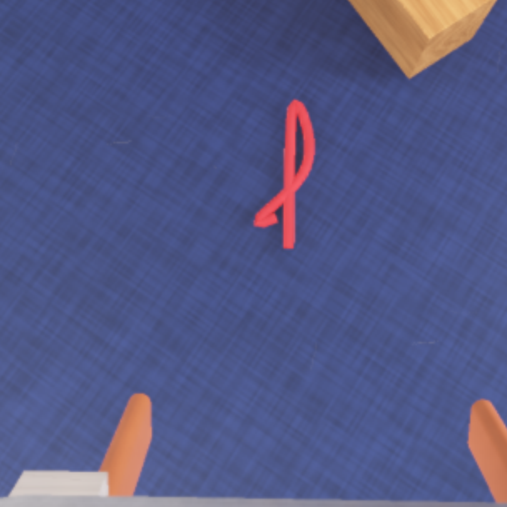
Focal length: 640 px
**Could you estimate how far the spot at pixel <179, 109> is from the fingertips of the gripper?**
29.8cm

